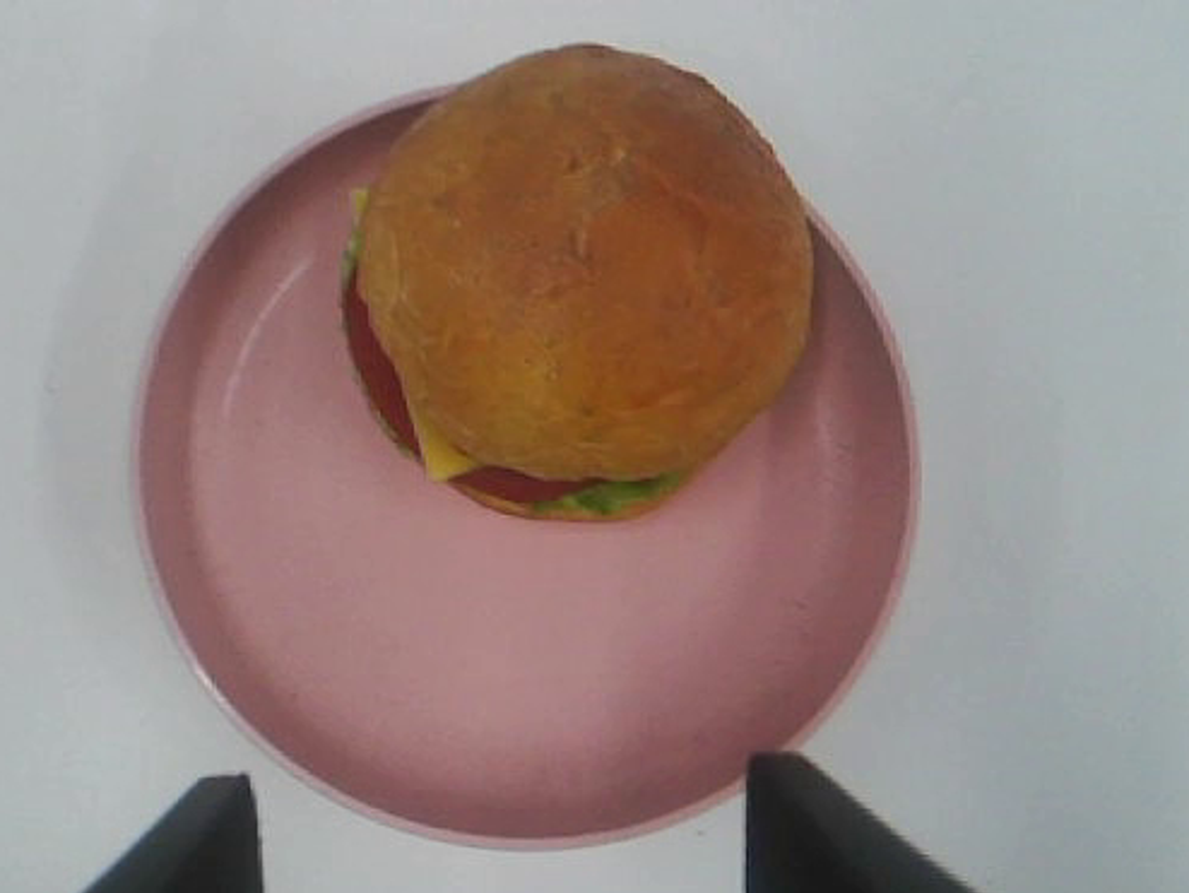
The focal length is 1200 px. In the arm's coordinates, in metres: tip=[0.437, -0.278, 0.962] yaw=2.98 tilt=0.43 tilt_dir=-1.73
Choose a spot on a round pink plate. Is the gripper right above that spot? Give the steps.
Round pink plate: pixel (511, 699)
Going straight down, the gripper lands at: (467, 695)
Error right in the image ≈ 0.012 m
Error up in the image ≈ -0.001 m
Image right, in the arm's axes = (cos(yaw), sin(yaw)) = (cos(2.98), sin(2.98)) = (-0.987, 0.161)
Image up, in the arm's axes = (-sin(yaw), cos(yaw)) = (-0.161, -0.987)
Move = error right × image right + error up × image up = 0.012 × (-0.987, 0.161) + (-0.001) × (-0.161, -0.987) = (-0.012, 0.003) m
Goal = tip + move = (0.437, -0.278) + (-0.012, 0.003) = (0.425, -0.275) m
Distance to move = √((-0.012)² + 0.003²) = 0.012 m
Lined up (within 0.02 m)? 0.012 < 0.02, so yes
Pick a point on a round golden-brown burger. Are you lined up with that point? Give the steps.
Round golden-brown burger: pixel (581, 270)
Going straight down, the gripper lands at: (467, 695)
Error right in the image ≈ 0.022 m
Error up in the image ≈ 0.095 m
Image right, in the arm's axes = (cos(yaw), sin(yaw)) = (cos(2.98), sin(2.98)) = (-0.987, 0.161)
Image up, in the arm's axes = (-sin(yaw), cos(yaw)) = (-0.161, -0.987)
Move = error right × image right + error up × image up = 0.022 × (-0.987, 0.161) + 0.095 × (-0.161, -0.987) = (-0.037, -0.090) m
Goal = tip + move = (0.437, -0.278) + (-0.037, -0.090) = (0.400, -0.368) m
Distance to move = √((-0.037)² + (-0.090)²) = 0.097 m
Lined up (within 0.02 m)? 0.097 ≥ 0.02, so no
